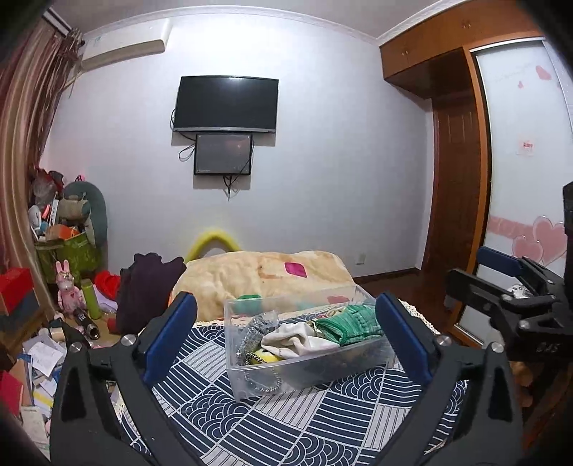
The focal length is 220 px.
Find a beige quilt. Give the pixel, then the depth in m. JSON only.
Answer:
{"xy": [265, 276], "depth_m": 0.792}

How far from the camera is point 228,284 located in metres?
0.739

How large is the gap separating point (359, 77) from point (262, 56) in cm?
88.1

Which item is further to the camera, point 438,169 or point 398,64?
point 438,169

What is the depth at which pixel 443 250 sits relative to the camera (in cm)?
185.9

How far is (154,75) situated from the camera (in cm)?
113.2

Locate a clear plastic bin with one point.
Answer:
(315, 373)

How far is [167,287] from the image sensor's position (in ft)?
2.269

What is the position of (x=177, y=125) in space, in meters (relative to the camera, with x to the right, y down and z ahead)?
(-0.753, -0.727, 1.255)

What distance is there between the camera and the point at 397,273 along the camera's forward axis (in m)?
2.184

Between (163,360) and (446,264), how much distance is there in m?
2.453

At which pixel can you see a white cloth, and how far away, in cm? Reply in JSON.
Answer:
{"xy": [297, 339], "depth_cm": 25.8}

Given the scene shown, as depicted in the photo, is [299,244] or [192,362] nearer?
[192,362]

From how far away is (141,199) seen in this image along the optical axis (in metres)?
1.349

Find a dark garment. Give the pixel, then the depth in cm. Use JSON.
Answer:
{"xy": [143, 287], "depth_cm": 64.5}

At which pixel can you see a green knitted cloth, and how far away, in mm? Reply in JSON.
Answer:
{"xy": [353, 323], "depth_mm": 279}

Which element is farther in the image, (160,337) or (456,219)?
(456,219)

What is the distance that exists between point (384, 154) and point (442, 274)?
4.507 ft

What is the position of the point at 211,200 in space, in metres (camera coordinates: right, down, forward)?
(-0.544, -0.222, 1.506)

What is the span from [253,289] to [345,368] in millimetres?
505

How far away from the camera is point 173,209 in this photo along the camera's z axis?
1.439m

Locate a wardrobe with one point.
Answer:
[519, 215]

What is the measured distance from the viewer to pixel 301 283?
78.6 centimetres
